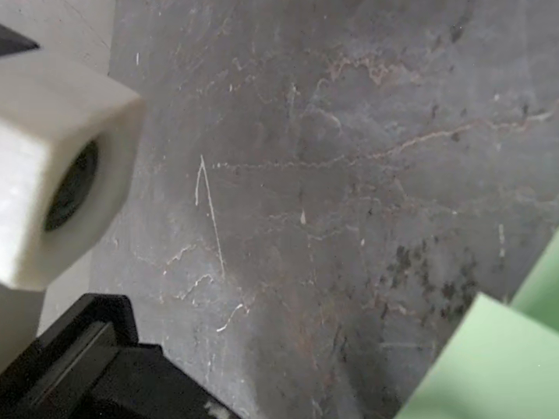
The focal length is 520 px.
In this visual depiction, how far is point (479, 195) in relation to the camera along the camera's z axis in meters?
0.107

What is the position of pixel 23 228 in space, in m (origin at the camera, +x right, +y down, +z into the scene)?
(-0.038, 0.003, 0.086)

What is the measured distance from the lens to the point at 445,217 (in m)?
0.116

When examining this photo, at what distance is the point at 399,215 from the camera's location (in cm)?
13.1

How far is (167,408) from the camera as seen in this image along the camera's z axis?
0.433 ft

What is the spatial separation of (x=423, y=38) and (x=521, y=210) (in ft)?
0.167

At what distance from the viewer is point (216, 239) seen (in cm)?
25.4

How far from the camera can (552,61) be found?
93 mm

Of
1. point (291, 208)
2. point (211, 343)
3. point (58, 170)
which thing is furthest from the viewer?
point (211, 343)

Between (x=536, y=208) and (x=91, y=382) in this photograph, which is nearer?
(x=536, y=208)

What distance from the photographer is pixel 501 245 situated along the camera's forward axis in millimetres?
101

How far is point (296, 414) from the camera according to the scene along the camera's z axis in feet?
0.571

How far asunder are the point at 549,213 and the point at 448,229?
0.087ft

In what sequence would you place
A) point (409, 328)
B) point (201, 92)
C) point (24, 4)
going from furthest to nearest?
point (24, 4) → point (201, 92) → point (409, 328)

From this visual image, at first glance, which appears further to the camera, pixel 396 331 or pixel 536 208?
pixel 396 331

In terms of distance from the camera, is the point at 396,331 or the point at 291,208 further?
the point at 291,208

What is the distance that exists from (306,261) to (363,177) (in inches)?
1.56

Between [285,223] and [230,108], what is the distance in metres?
0.079

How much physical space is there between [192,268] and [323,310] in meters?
0.132

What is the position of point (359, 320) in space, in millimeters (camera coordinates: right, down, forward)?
(23, 29, 145)

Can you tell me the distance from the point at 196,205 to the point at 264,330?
103 mm

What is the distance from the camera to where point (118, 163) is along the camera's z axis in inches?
4.27

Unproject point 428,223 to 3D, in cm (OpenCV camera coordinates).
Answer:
(3.6, 0.3, 12.1)
